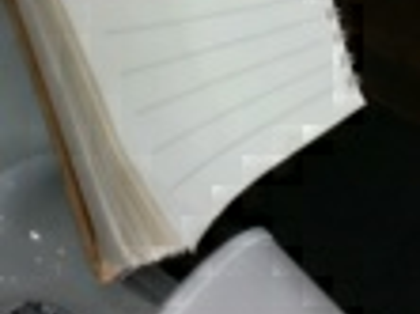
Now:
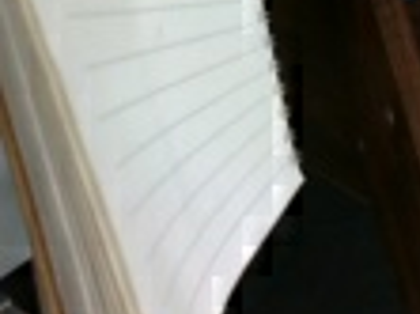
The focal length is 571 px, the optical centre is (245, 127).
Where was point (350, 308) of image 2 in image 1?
out of view
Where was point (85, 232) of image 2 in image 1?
[77, 94]
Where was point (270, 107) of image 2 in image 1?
[321, 31]
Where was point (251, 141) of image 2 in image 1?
[292, 59]
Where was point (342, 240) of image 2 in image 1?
out of view
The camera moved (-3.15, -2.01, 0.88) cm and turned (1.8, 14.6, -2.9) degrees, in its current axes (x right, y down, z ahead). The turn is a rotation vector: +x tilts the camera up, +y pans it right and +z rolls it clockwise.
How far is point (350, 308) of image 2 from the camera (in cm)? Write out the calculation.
Match in image 1: out of view, so can't triangulate
Depth by eye ~ 64.7 cm
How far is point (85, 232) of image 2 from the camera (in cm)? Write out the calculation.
Match in image 1: (77, 94)
Lens distortion: small
Without the rotation = (77, 94) rotated by (-1.8, -14.6, 2.9) degrees = (-96, 96)
Parallax in x = -96 - 85 = -181 px
Pixels from centre = -96 - 245 = -341 px
Depth = (focal length * move right - pixels from centre * move ahead) / parallax = (571 * (-3.15) - (-341) * 0.88) / (-181) = (-1798.65 - (-300.08)) / (-181) = -1498.57 / (-181) = 8.3 cm
